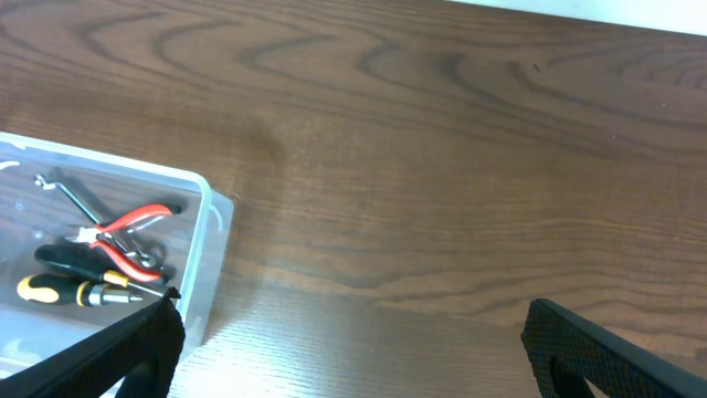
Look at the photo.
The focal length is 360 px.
### The surface at (412, 220) is how far from the surface at (398, 58) in centimetres? Format: JSON
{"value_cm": 18.5}

### Say the depth of the surface at (221, 234). (Unit: centimetres) Format: JSON
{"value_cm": 37.5}

### Tell me how far into the scene the surface at (412, 220) sits, measured from the camera. (Unit: centimetres) Format: JSON
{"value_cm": 38.2}

### Guess how far the surface at (344, 356) is from the lens. (Unit: centimetres) Format: JSON
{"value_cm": 36.5}

### Is the surface at (43, 258) less than 80 cm out from the lens? Format: JSON
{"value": true}

